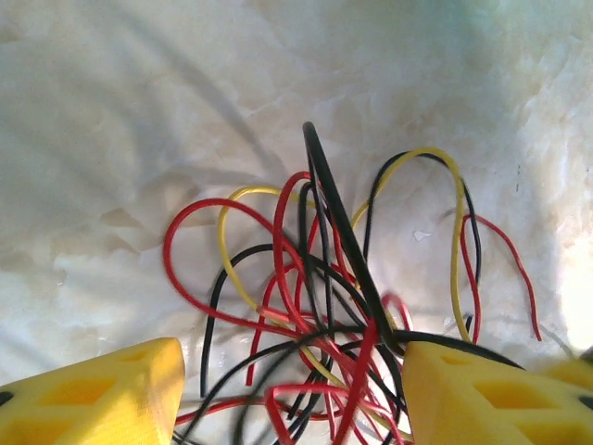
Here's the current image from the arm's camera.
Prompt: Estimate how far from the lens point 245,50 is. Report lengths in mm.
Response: 162 mm.

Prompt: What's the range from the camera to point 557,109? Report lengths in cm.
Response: 30.2 cm.

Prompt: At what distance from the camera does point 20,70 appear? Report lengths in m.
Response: 0.123 m.

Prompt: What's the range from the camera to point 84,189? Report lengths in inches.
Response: 5.4 in.

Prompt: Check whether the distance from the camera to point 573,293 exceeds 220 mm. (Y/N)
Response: Y.

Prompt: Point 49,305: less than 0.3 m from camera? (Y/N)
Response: Y.

